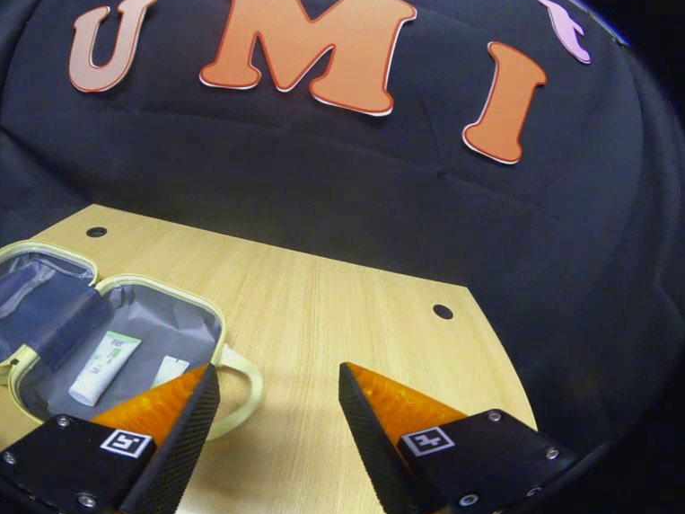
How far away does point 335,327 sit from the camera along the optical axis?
1.686 ft

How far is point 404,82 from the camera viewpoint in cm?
43.9

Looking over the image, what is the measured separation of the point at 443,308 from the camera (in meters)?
0.673

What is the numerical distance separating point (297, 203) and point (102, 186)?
1.741 feet

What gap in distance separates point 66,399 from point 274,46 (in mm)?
682

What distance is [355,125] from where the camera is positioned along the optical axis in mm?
497

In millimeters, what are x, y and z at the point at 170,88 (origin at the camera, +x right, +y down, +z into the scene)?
(-314, -395, 430)

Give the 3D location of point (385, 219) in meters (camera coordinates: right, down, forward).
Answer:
(0.095, -0.090, 0.629)

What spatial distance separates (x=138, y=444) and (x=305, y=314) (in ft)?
1.546

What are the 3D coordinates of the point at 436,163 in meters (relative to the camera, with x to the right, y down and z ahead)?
(0.194, -0.204, 0.539)

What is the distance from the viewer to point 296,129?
0.505 metres

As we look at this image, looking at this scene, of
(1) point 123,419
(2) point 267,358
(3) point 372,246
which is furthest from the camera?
(3) point 372,246

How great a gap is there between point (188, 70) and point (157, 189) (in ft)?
1.082

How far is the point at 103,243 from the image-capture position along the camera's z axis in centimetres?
50.4

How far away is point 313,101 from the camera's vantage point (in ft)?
1.537

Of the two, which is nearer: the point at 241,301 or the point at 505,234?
the point at 241,301

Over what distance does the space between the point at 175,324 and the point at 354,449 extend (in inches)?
12.56

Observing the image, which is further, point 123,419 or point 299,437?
point 299,437

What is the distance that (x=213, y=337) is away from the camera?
361 mm

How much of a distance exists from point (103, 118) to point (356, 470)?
89.5 cm

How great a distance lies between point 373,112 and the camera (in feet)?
1.573

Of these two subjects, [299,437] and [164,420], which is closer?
[164,420]

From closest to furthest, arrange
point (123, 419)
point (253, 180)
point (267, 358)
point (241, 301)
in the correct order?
point (123, 419), point (267, 358), point (241, 301), point (253, 180)
